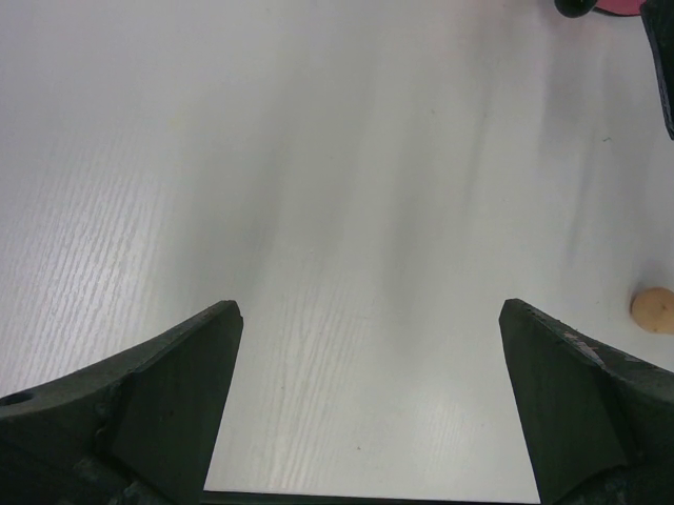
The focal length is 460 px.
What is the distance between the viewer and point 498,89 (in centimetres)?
32.3

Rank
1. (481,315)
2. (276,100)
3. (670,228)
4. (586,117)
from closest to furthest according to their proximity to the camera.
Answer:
(276,100)
(481,315)
(586,117)
(670,228)

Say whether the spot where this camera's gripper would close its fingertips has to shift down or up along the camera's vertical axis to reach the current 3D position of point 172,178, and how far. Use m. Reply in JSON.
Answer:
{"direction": "up", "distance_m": 0.060}

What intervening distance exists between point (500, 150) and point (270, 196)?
0.172 metres

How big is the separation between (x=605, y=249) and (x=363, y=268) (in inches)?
8.58

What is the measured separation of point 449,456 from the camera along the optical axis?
32.4 cm

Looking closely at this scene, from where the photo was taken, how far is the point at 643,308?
35.9cm

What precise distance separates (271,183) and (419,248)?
4.26 inches

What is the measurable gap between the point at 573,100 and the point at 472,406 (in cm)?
25.1

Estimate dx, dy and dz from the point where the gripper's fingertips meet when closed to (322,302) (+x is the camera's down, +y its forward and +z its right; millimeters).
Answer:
(12, 140, -19)

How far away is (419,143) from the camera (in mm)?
305

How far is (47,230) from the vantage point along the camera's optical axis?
243 mm

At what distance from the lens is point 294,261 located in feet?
0.927

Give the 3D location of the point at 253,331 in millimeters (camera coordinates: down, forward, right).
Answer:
(47, 276, -49)

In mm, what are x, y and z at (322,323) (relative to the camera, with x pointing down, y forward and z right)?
(45, 290, -8)

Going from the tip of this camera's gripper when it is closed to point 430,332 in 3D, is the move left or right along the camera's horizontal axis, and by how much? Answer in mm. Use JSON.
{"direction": "right", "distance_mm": 55}

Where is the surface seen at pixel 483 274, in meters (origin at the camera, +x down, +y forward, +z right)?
(0.016, 0.326, 0.108)

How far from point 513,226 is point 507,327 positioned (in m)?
0.212

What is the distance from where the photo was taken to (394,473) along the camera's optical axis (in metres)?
0.310

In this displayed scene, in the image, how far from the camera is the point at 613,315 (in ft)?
1.210

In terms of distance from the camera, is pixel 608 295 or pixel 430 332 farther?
pixel 608 295

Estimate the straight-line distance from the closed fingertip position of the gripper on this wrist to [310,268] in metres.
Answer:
0.140

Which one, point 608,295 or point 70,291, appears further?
point 608,295

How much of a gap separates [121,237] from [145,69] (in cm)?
9.1

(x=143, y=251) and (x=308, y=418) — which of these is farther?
(x=308, y=418)

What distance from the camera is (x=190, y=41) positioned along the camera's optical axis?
0.849ft

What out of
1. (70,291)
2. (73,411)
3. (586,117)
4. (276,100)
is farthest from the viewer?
(586,117)
